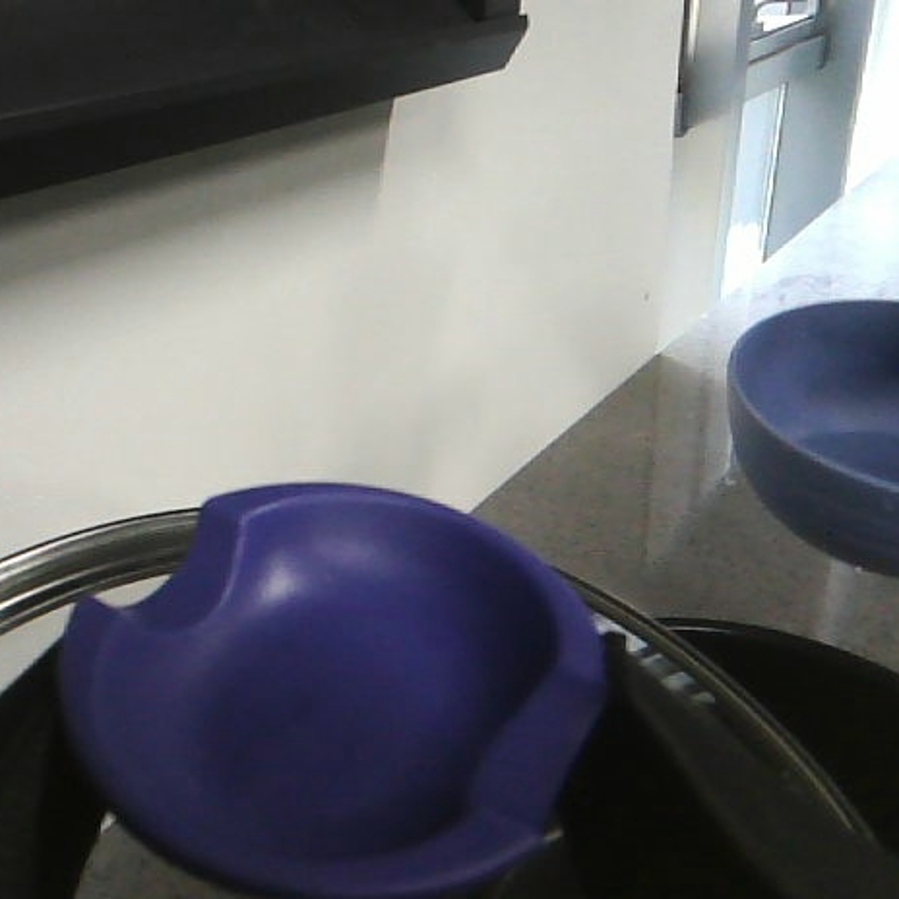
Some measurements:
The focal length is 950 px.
In the pointing direction, the distance still to close between the jaws and the light blue bowl at (853, 504) is 0.194 m.
The lateral offset of the light blue bowl at (853, 504) from the gripper fingertips is 0.174 m to the right.
